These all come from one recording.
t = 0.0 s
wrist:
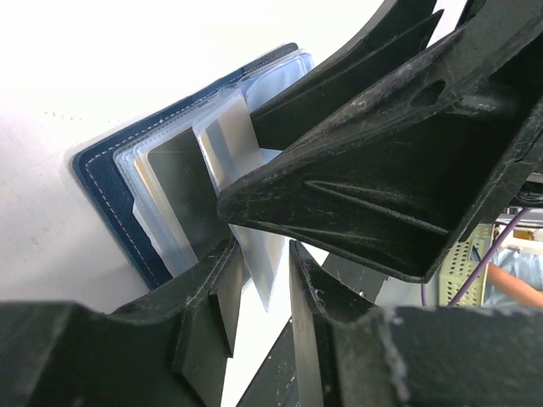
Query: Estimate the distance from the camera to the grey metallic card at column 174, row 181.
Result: Somewhere near 13.8 cm.
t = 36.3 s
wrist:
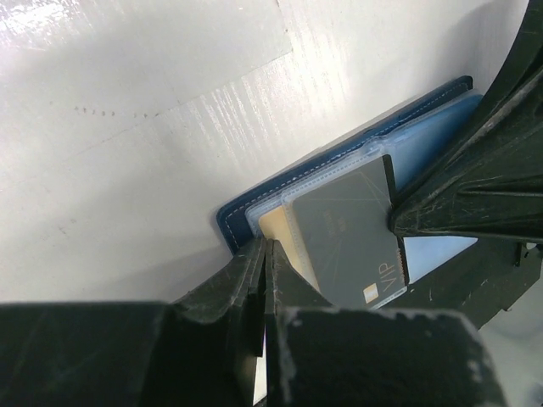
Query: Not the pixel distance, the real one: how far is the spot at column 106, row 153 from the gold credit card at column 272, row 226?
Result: About 7.5 cm apart.
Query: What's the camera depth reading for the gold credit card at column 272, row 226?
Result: It's 15.3 cm away.
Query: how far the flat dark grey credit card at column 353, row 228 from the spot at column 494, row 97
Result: 8.9 cm
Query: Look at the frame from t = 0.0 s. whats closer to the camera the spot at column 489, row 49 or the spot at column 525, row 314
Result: Looks like the spot at column 525, row 314.
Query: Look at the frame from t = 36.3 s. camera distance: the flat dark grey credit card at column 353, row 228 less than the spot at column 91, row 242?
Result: no
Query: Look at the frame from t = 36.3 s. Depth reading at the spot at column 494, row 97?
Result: I'd estimate 15.3 cm.
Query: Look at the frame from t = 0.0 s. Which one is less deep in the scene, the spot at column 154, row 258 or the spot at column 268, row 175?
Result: The closer one is the spot at column 268, row 175.
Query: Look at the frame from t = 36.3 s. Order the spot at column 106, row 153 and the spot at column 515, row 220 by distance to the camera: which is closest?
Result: Should be the spot at column 106, row 153.
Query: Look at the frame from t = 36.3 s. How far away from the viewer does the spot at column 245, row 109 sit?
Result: Its depth is about 13.0 cm.
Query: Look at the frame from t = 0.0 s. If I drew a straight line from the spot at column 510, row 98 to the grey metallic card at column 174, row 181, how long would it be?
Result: My estimate is 11.7 cm.
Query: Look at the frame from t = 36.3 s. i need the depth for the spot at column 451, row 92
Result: 17.6 cm, roughly.
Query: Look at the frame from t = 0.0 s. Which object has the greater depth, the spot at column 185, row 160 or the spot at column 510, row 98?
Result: The spot at column 185, row 160 is further away.
